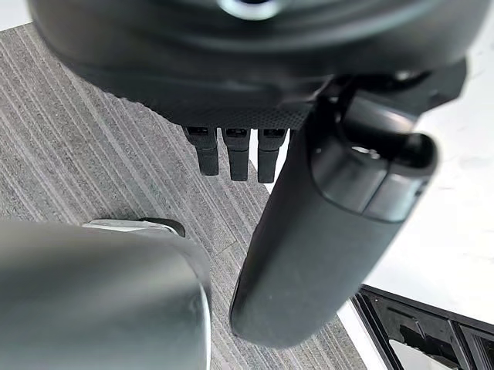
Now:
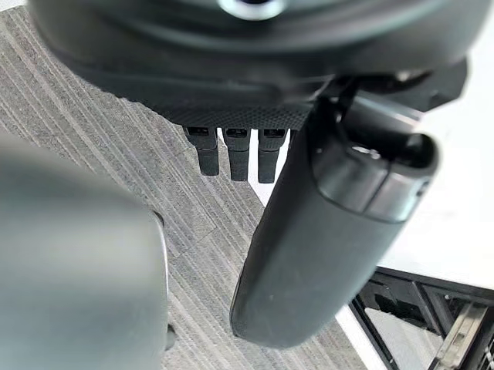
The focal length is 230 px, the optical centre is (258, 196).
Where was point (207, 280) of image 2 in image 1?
[223, 294]
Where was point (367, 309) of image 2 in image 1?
[390, 341]
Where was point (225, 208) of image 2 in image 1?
[246, 222]
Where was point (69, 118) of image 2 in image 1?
[102, 125]
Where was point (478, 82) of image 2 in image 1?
out of view
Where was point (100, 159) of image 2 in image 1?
[129, 167]
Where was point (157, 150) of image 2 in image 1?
[184, 161]
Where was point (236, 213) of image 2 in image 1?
hidden
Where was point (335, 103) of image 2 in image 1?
on the gripper
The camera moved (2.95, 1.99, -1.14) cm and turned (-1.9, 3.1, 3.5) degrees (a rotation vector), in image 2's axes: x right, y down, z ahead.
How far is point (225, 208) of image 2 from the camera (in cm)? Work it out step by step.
Same point in image 1: (246, 222)
Lens distortion: small
Without the rotation = (246, 222) rotated by (1.9, -3.1, -3.5) degrees = (235, 215)
Parallax in x = 235 - 225 = 10 px
Pixels from centre = 235 - 258 = -23 px
Depth = (focal length * move right - pixels from centre * move ahead) / parallax = (230 * 2.95 - (-23) * (-1.14)) / 10 = (678.5 - 26.22) / 10 = 652.28 / 10 = 65.2 cm
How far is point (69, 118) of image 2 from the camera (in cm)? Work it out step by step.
Same point in image 1: (102, 125)
Lens distortion: small
Without the rotation = (102, 125) rotated by (1.9, -3.1, -3.5) degrees = (77, 124)
Parallax in x = 77 - 69 = 8 px, too small to triangulate
Depth by eye ≈ 52.7 cm
